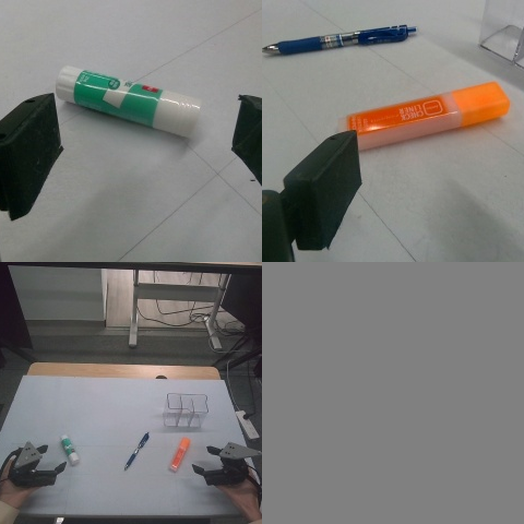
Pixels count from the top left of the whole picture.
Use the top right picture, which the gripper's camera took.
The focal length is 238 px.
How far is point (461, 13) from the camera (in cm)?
27.3
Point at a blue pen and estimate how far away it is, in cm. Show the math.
Location: (338, 38)
Edge pixels: (262, 50), (415, 31)
Span in pixels = √((415 - 262)² + (50 - 31)²) = 154 px
Actual span ≈ 14.7 cm
Depth = focal length × actual span / span in pixels = 238 × 14.7 / 154 = 22.7 cm
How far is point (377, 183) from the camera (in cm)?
14.6
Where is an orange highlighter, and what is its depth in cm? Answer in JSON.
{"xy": [427, 114], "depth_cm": 15.6}
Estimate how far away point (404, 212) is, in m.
0.135
